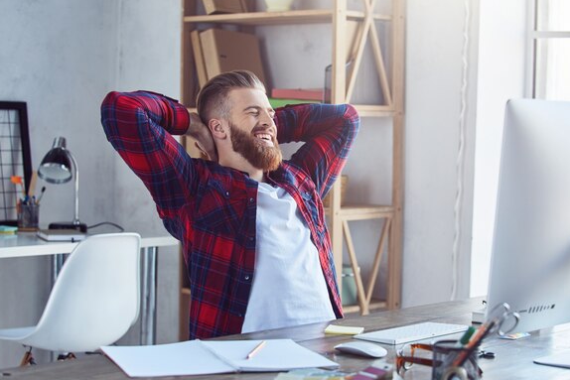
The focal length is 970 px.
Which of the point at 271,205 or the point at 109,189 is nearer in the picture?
the point at 271,205

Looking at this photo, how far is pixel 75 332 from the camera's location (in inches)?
132

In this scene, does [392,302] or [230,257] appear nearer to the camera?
[230,257]

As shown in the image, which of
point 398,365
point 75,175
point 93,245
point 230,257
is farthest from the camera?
point 75,175

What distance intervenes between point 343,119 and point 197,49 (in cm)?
126

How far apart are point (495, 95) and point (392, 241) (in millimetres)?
685

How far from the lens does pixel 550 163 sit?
5.60ft

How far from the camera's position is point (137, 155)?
2.47m

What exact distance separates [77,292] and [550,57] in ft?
6.47

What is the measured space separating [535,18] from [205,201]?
1826 millimetres

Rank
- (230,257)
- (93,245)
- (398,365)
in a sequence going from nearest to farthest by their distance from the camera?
(398,365) → (230,257) → (93,245)

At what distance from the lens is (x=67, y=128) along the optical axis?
448cm

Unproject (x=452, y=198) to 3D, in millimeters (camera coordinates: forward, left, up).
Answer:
(3671, -631, -34)

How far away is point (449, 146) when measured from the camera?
12.0ft

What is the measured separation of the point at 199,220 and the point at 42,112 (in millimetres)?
2122

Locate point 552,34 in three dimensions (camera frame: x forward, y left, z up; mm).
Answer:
(3682, -1013, 590)

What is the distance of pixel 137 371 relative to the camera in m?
1.62

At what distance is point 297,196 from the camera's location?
258 centimetres

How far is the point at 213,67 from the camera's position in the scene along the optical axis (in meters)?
3.97

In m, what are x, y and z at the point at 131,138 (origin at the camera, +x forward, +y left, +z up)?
(2.46, 0.39, 0.13)

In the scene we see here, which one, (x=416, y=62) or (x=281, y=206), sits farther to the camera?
(x=416, y=62)

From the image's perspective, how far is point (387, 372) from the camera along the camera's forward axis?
1.53m

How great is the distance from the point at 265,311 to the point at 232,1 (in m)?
1.98
